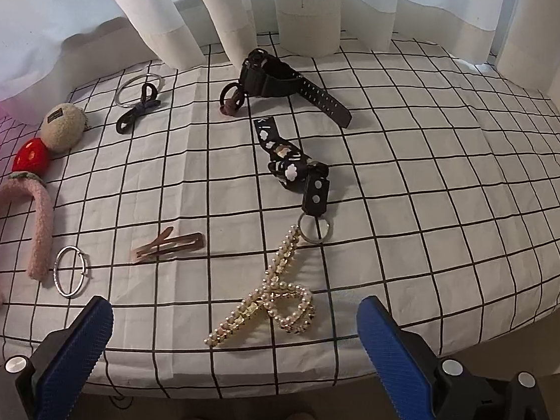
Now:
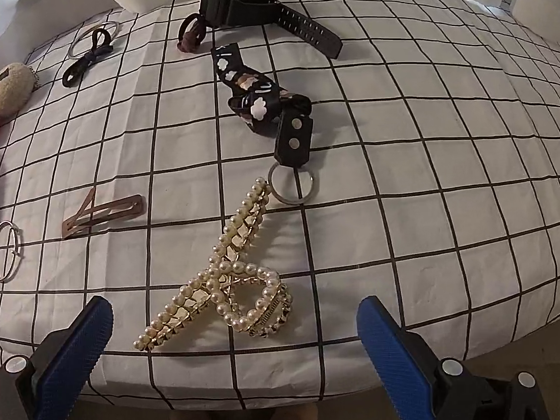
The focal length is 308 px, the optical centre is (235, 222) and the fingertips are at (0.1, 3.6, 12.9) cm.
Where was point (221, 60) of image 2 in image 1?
[262, 131]
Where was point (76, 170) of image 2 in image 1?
[140, 209]
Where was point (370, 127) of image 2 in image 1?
[370, 185]
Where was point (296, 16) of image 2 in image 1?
[315, 89]
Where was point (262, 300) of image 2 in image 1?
[297, 308]
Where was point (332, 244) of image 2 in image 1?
[342, 271]
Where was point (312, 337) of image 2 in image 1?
[329, 334]
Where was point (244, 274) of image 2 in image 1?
[286, 290]
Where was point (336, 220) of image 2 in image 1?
[345, 254]
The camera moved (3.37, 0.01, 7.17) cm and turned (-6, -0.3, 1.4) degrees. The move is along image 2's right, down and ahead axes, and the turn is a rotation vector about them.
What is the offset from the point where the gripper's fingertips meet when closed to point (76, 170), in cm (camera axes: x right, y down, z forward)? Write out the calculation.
In image 1: (140, 209)
Lens distortion: too large to triangulate
Depth by eye ≈ 22.0 cm
Right of the camera ≈ -12.7 cm
Down from the camera ≈ -4.1 cm
From the fingertips = (right, down, depth) - fingertips = (-12.7, -4.1, 22.0) - (0.1, 3.6, 12.9) = (-12.8, -7.7, 9.1) cm
If I closed now, would that point be between the fingertips? no
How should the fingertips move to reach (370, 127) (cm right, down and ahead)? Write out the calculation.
In image 1: (370, 185)
Lens distortion: too large to triangulate
Depth by eye ≈ 19.0 cm
Right of the camera ≈ 9.3 cm
Down from the camera ≈ -6.5 cm
From the fingertips = (right, down, depth) - fingertips = (9.3, -6.5, 19.0) - (0.1, 3.6, 12.9) = (9.2, -10.1, 6.1) cm
If I closed now, would that point be between the fingertips? no
